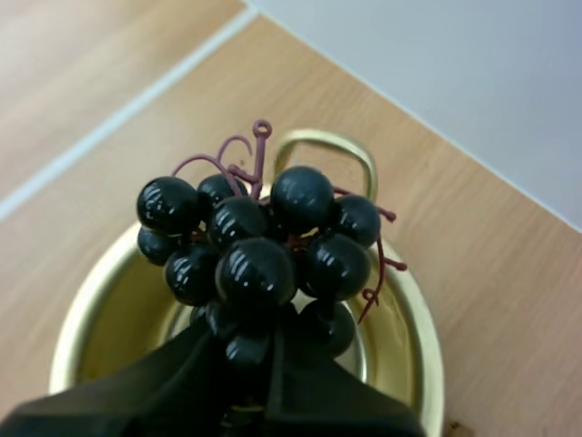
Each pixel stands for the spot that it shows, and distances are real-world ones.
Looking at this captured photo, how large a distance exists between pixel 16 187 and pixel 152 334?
0.171 metres

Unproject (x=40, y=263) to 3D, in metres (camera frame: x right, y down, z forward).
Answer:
(-0.176, 0.029, 0.243)

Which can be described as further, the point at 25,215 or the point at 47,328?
the point at 25,215

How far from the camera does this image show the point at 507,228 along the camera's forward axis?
0.771 ft

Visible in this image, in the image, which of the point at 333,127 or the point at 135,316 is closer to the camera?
the point at 135,316

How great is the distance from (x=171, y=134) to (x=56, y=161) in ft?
0.298

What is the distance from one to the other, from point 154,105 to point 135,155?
0.047m

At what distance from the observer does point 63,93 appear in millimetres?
294

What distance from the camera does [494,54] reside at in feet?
0.900

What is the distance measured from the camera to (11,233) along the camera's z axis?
252 millimetres

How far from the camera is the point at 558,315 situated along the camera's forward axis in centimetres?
21.4

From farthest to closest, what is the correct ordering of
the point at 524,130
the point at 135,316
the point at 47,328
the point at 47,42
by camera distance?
1. the point at 47,42
2. the point at 524,130
3. the point at 47,328
4. the point at 135,316

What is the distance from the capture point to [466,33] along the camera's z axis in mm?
282

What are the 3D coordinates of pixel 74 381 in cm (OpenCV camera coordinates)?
(-9.4, 6.8, 15.0)

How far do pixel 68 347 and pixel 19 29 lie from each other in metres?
0.326

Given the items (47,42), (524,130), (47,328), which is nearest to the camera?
(47,328)

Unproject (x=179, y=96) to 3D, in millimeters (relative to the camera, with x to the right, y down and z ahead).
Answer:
(-93, -102, 287)

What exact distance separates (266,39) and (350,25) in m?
0.072

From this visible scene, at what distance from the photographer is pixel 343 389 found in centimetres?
6.1

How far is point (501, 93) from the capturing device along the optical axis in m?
0.264

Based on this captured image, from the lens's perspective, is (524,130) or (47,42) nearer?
(524,130)

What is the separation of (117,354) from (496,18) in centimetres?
36.4

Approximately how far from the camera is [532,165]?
243 millimetres
